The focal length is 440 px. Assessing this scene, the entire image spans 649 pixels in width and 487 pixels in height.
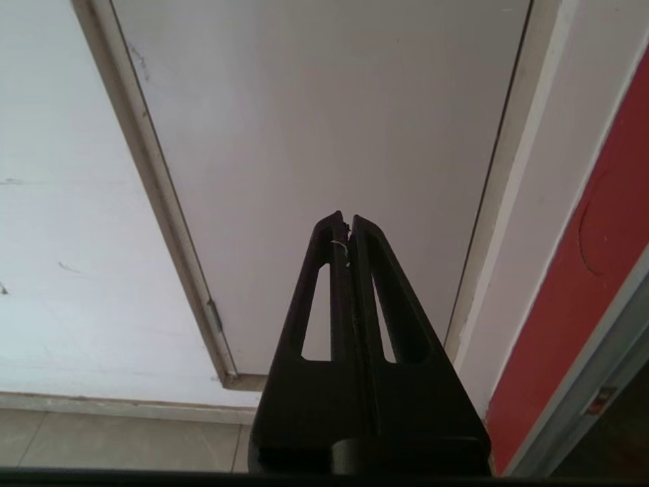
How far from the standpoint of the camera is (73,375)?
1154mm

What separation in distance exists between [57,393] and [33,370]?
12.3cm

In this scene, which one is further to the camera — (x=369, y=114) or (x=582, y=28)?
(x=369, y=114)

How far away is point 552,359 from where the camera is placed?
0.721 m

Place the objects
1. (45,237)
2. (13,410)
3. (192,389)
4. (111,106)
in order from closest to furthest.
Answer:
(111,106), (45,237), (192,389), (13,410)

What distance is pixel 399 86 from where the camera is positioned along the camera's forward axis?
0.591m

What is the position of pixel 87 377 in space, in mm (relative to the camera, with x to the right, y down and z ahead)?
(-636, 358, 1152)

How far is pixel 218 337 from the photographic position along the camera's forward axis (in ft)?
3.352

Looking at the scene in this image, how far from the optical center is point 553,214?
67.0 cm

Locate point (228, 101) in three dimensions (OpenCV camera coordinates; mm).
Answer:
(-135, -201, 620)

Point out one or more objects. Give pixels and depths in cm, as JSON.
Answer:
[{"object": "floor tiles", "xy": [42, 439], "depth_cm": 123.6}]

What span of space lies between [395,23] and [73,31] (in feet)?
1.311

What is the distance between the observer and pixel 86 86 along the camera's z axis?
1.921 ft

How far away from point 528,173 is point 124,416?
48.87 inches

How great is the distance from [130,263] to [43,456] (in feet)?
2.640

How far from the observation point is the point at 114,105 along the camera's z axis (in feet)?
1.989

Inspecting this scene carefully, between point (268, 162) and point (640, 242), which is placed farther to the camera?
point (268, 162)

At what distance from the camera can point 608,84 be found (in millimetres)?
536
